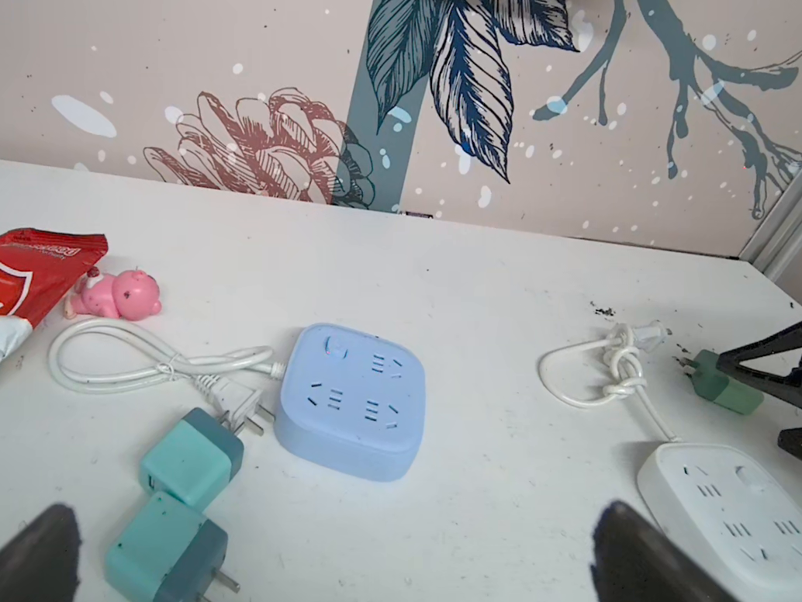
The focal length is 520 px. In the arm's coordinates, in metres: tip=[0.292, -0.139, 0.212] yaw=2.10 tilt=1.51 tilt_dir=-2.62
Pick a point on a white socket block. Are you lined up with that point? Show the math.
White socket block: at (741, 517)
Going straight down, the gripper lands: below the image
Gap right in the image ≈ 0.318 m
Gap up in the image ≈ 0.149 m
Image right, in the arm's axes = (cos(yaw), sin(yaw)) = (cos(2.10), sin(2.10)) = (-0.505, 0.863)
Image up, in the arm's axes = (-sin(yaw), cos(yaw)) = (-0.863, -0.505)
Move = gap right × image right + gap up × image up = 0.318 × (-0.505, 0.863) + 0.149 × (-0.863, -0.505) = (-0.289, 0.199) m
New position = tip + move = (0.292, -0.139) + (-0.289, 0.199) = (0.003, 0.060) m
Length of the move = √((-0.289)² + 0.199²) = 0.351 m
Lined up (within 0.02 m)? 0.351 ≥ 0.02, so no
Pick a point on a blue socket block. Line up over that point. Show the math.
Blue socket block: at (349, 400)
Going straight down, the gripper lands: below the image
Gap right in the image ≈ 0.054 m
Gap up in the image ≈ 0.191 m
Image right, in the arm's axes = (cos(yaw), sin(yaw)) = (cos(2.10), sin(2.10)) = (-0.505, 0.863)
Image up, in the arm's axes = (-sin(yaw), cos(yaw)) = (-0.863, -0.505)
Move = gap right × image right + gap up × image up = 0.054 × (-0.505, 0.863) + 0.191 × (-0.863, -0.505) = (-0.192, -0.050) m
New position = tip + move = (0.292, -0.139) + (-0.192, -0.050) = (0.100, -0.189) m
Length of the move = √((-0.192)² + (-0.050)²) = 0.198 m
Lined up already (within 0.02 m)? 0.198 ≥ 0.02, so no
